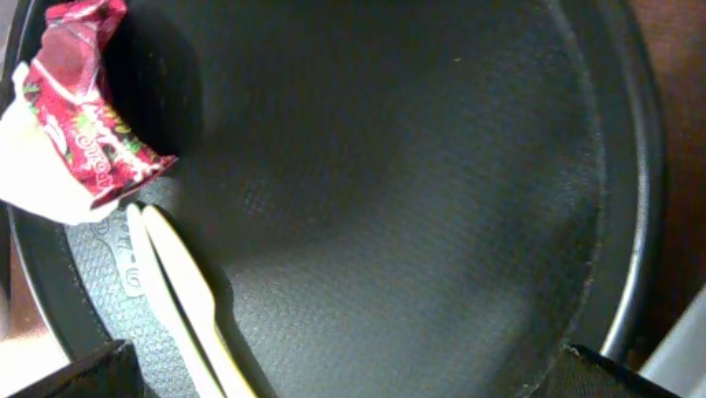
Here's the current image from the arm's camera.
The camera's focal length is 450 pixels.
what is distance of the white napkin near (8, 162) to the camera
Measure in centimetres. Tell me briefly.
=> I'd say 25.2 centimeters.
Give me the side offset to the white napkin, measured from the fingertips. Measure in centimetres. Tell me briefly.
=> I'd say 19.5 centimeters to the left.
